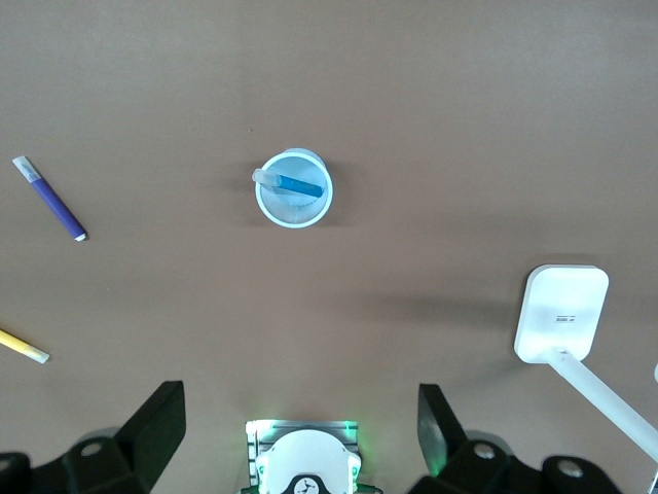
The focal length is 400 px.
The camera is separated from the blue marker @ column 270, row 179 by 46.1cm.
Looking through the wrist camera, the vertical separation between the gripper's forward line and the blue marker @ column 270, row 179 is 10.4cm up.
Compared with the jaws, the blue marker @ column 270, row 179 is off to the left.
